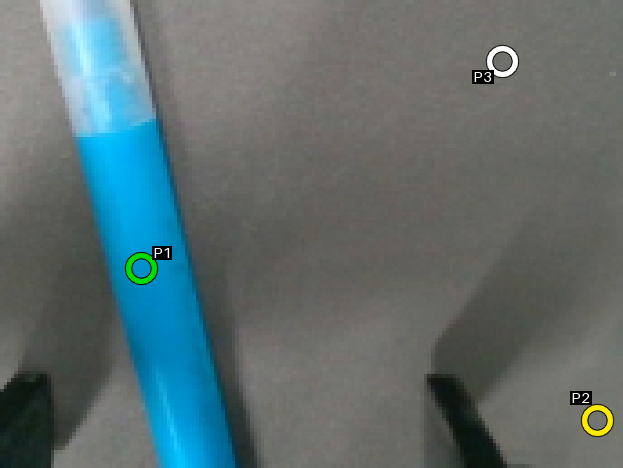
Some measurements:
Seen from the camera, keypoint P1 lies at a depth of 12.6 cm.
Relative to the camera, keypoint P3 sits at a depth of 13.4 cm.
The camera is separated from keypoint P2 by 16.6 cm.
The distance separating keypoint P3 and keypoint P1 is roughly 7.9 cm.
